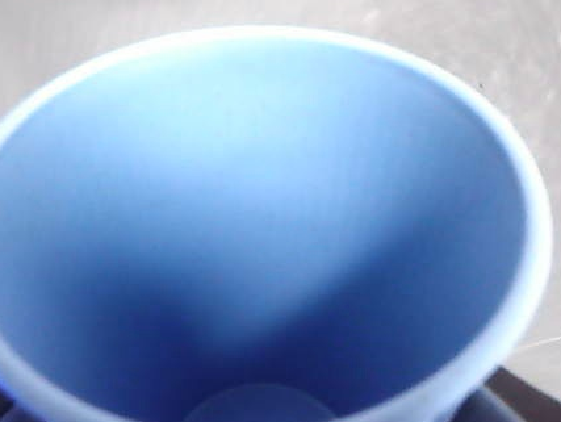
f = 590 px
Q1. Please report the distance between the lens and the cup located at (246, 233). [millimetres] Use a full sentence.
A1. The distance from the camera to the cup located at (246, 233) is 129 mm.

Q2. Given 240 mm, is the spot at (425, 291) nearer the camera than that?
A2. yes

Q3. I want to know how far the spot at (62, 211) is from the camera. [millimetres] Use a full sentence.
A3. The spot at (62, 211) sits 98 mm from the camera.

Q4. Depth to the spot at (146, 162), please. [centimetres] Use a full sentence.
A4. The camera sees the spot at (146, 162) at a depth of 11.0 cm.

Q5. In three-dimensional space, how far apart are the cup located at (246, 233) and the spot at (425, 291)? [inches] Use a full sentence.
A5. The Euclidean distance from the cup located at (246, 233) to the spot at (425, 291) measures 1.6 in.

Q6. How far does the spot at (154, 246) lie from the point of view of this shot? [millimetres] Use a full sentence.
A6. The spot at (154, 246) lies at roughly 121 mm from the camera.

